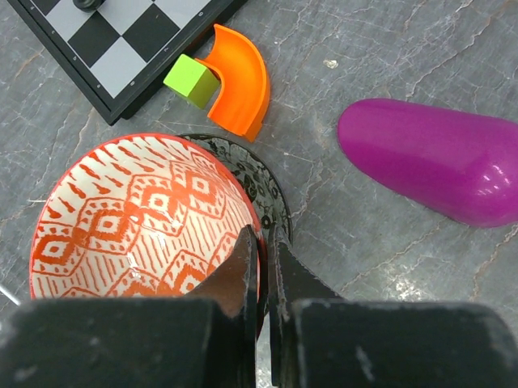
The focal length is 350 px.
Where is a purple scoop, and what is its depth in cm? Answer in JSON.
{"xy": [445, 166], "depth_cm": 18.7}
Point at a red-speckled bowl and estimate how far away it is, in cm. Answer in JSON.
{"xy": [137, 218], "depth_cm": 18.6}
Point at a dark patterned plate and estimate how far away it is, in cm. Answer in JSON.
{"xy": [255, 174], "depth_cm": 18.4}
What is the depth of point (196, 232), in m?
0.186
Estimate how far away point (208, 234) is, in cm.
18.4
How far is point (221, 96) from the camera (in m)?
0.239
